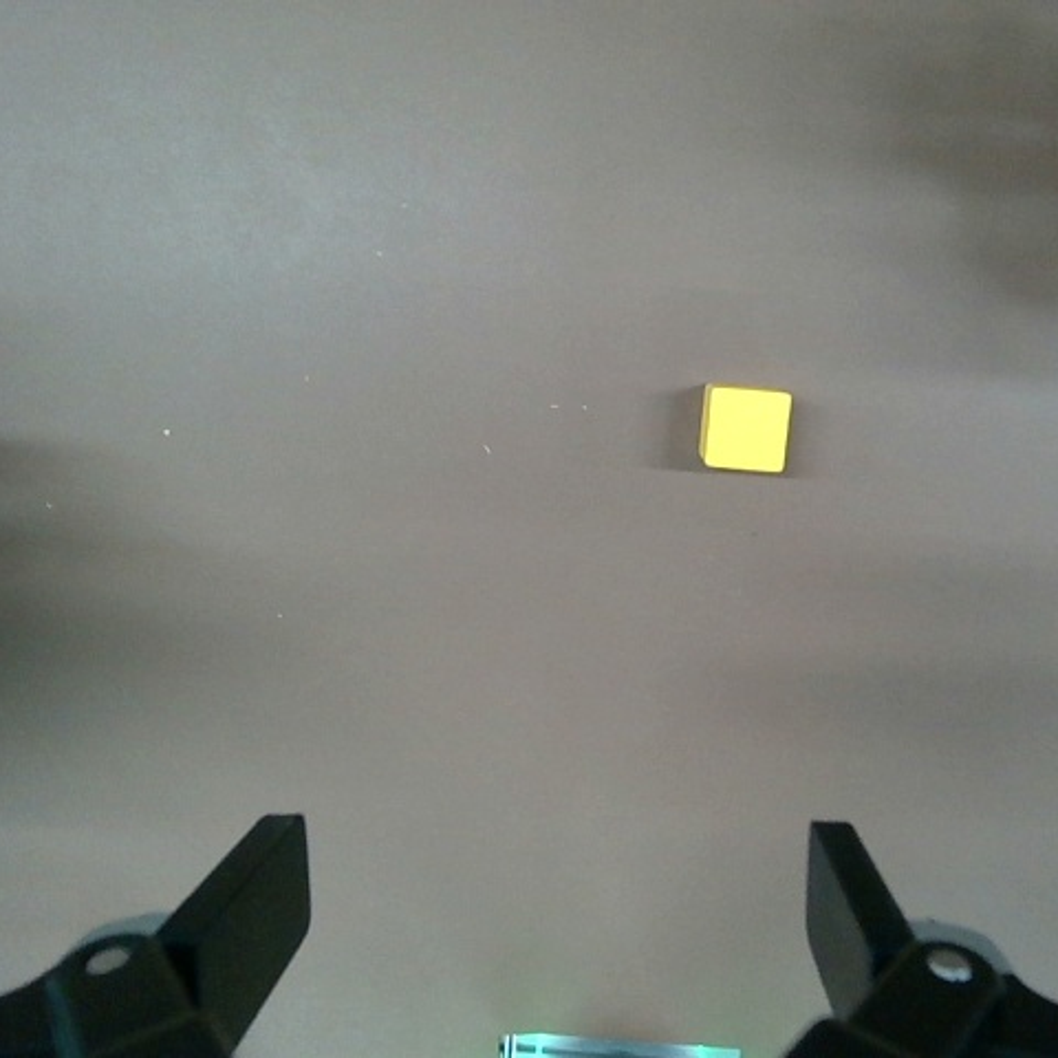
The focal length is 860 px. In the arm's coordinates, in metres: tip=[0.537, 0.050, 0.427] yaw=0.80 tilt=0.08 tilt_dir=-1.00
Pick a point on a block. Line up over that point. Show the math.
Block: pixel (741, 419)
Spot straight below the gripper: (612, 498)
Error right in the image ≈ 0.083 m
Error up in the image ≈ 0.057 m
Image right, in the arm's axes = (cos(yaw), sin(yaw)) = (cos(0.80), sin(0.80)) = (0.697, 0.717)
Image up, in the arm's axes = (-sin(yaw), cos(yaw)) = (-0.717, 0.697)
Move = error right · image right + error up · image up = 0.083 · (0.697, 0.717) + 0.057 · (-0.717, 0.697) = (0.017, 0.099) m
Target = tip + move = (0.537, 0.050) + (0.017, 0.099) = (0.554, 0.149) m
Distance to move = √(0.017² + 0.099²) = 0.100 m
Lined up already (within 0.02 m)? 0.100 ≥ 0.02, so no
